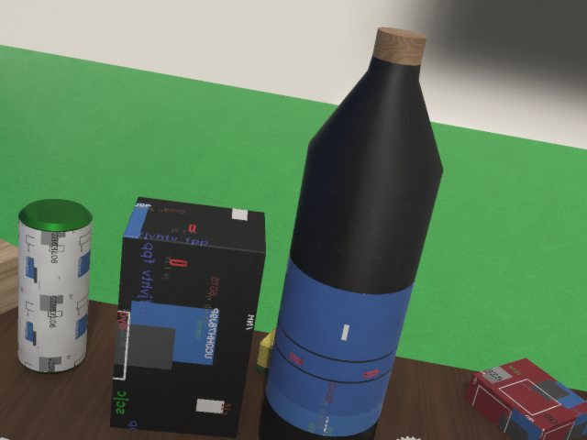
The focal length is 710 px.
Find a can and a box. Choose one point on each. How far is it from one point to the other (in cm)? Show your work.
Can: at (53, 284), depth ≈ 52.9 cm
Box: at (186, 316), depth ≈ 48.6 cm
Difference in the image plane ≈ 10.8 cm
Depth difference = 52.9 − 48.6 = 4.3 cm
Distance = √(difference in the image plane² + depth difference²) = √(10.8² + 4.3²) = 11.6 cm
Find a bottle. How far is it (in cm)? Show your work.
Position in the image: (354, 252)
Opposite edges: (293, 227), (421, 250)
Size in the image = √((421 − 293)² + (250 − 227)²) = 130 px
Actual size ≈ 8.4 cm
Depth = focal length × actual size / size in the image = 710 × 8.4 / 130 = 45.9 cm
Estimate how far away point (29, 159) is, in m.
3.079
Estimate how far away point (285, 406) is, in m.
0.496
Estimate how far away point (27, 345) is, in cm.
55.3
